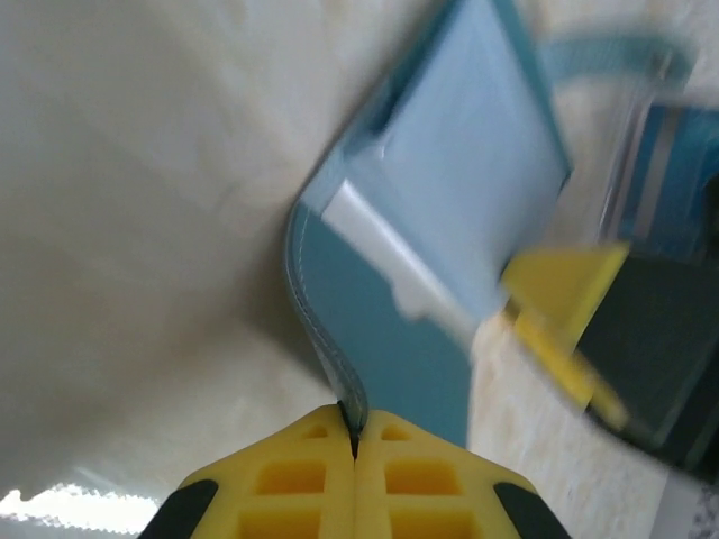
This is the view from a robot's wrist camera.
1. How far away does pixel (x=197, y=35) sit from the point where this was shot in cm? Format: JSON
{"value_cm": 8.9}
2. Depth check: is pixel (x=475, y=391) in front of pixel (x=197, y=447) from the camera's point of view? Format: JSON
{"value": false}
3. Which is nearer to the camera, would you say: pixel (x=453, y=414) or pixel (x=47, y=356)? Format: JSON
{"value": "pixel (x=47, y=356)"}
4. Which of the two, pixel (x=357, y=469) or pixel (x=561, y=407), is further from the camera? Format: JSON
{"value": "pixel (x=561, y=407)"}
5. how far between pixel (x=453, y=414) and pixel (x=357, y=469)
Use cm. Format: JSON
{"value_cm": 11.4}
